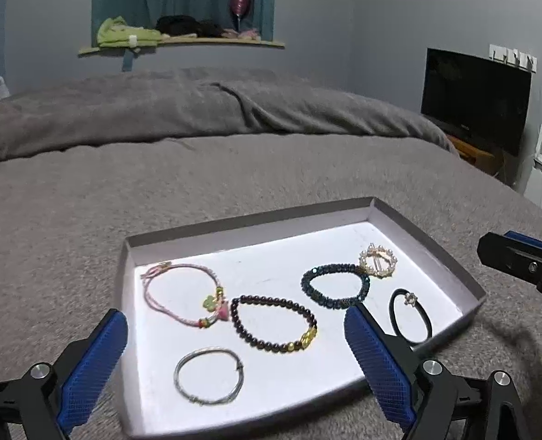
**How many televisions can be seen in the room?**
One

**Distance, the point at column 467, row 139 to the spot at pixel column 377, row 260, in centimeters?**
Around 145.1 centimetres, point to point.

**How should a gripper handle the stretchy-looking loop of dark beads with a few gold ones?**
Pinch it gently by one side of the loop and lift slowly, without pulling hard enough to snap the string.

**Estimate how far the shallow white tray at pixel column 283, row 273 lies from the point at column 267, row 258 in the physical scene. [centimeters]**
2.6 centimetres or so.

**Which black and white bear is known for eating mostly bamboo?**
The giant panda

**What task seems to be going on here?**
The gripper seems to be picking up or sorting small bracelets and bands in a shallow box.

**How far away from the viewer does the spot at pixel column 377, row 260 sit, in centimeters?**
Looks like 28.5 centimetres.

